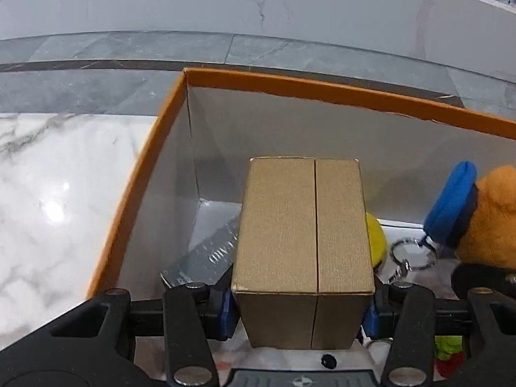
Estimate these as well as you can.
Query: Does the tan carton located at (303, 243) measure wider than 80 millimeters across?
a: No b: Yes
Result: a
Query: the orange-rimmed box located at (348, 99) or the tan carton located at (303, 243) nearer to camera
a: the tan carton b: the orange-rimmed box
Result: a
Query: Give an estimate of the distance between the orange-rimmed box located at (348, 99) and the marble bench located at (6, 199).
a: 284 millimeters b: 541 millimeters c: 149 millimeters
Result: a
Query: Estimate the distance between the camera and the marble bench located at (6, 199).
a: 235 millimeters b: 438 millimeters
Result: a
